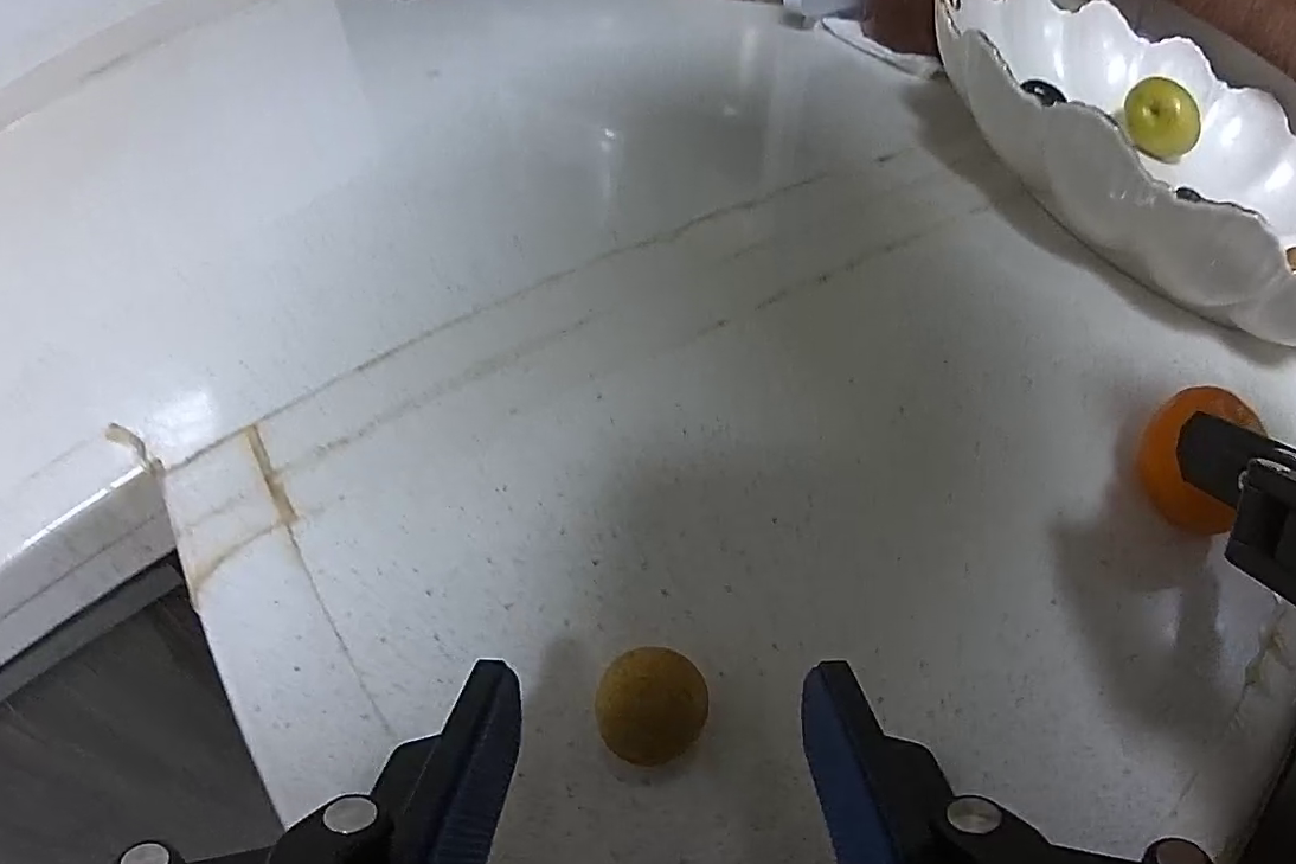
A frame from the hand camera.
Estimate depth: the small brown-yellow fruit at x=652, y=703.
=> Approximately 5.2 inches.
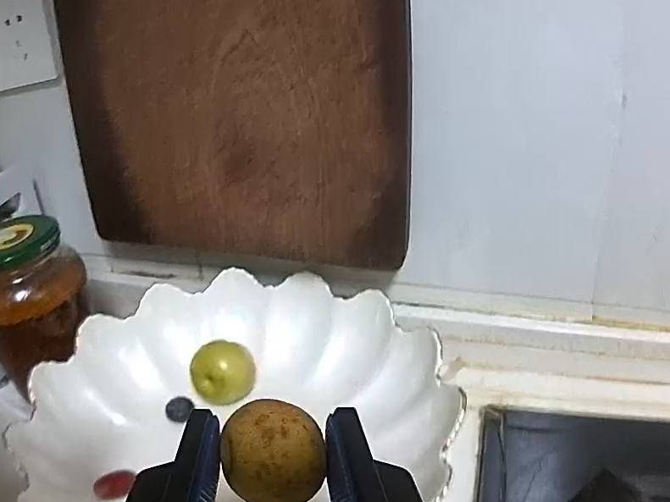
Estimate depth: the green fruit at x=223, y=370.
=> Approximately 14.3 inches.
